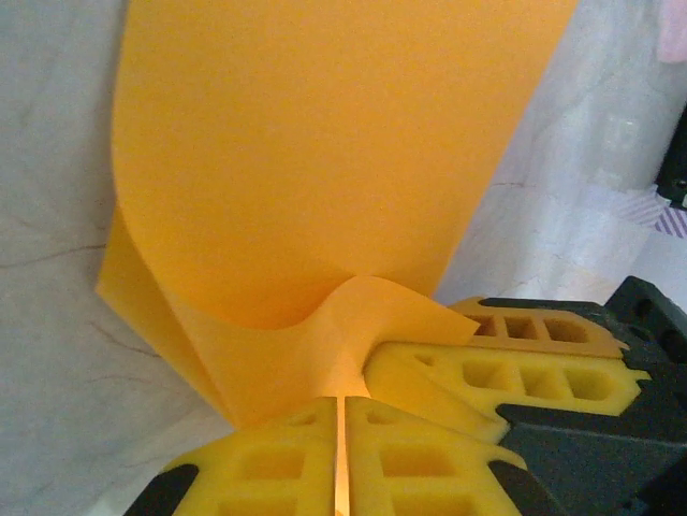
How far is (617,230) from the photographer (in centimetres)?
33.3

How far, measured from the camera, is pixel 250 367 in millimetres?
79

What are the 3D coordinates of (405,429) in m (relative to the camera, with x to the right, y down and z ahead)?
(0.012, 0.030, 0.073)

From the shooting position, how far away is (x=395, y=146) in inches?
3.55

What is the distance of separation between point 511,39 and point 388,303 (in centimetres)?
7.4

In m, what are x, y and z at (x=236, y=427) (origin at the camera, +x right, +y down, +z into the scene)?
(-0.019, 0.032, 0.081)

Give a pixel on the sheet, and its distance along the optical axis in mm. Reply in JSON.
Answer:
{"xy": [323, 161], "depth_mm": 77}

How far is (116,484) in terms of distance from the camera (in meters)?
0.07

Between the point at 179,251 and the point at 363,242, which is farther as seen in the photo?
the point at 363,242

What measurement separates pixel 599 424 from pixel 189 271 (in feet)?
0.29

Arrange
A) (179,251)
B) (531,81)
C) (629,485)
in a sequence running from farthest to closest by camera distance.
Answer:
(531,81), (629,485), (179,251)

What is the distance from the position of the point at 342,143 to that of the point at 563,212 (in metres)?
0.17

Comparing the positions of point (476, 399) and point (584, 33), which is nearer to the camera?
point (476, 399)

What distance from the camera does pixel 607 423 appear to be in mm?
89

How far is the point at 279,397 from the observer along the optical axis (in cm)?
8.8

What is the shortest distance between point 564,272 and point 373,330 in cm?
19.8

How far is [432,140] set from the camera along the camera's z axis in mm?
99

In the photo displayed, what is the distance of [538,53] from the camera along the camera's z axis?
11.9 centimetres
